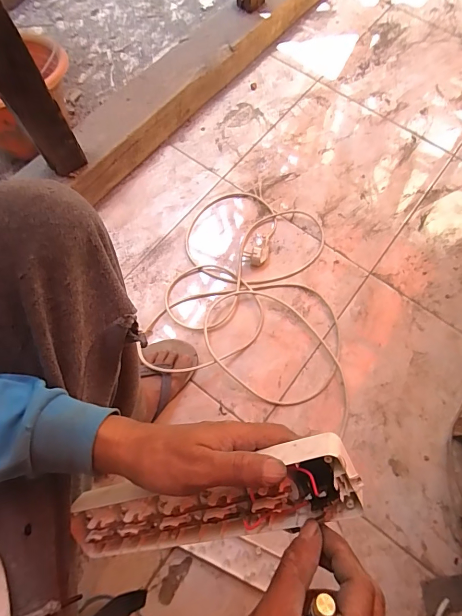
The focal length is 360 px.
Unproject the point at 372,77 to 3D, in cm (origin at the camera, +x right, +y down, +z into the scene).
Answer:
(38.8, -62.8, 96.6)

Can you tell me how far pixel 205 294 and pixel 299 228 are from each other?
0.26 m

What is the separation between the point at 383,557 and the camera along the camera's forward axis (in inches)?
23.06

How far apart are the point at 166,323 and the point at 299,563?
0.55 m

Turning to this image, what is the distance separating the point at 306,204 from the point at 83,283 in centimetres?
61.3

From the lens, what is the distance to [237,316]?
735 millimetres

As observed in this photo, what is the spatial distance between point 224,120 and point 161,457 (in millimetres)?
872

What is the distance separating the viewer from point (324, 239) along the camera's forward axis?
0.79 metres

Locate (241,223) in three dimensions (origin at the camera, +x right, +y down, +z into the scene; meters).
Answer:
(0.028, -0.189, 0.811)

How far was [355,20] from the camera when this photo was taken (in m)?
1.05

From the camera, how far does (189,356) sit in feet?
2.28

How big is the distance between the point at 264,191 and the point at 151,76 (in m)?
0.36

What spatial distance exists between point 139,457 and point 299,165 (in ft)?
2.53

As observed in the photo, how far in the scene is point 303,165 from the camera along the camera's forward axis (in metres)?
0.86

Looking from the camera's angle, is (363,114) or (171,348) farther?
(363,114)

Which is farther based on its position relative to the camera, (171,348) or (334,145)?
(334,145)

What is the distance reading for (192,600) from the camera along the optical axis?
577 mm

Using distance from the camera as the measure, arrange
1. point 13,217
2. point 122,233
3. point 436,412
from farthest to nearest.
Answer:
point 122,233 → point 436,412 → point 13,217

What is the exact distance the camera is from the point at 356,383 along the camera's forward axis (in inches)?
26.80

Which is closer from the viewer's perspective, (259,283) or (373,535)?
(373,535)

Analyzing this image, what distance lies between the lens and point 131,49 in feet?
3.34

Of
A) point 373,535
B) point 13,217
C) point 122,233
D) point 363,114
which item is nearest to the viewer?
point 13,217

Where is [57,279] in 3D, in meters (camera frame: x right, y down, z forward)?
(-0.145, -0.024, 0.321)
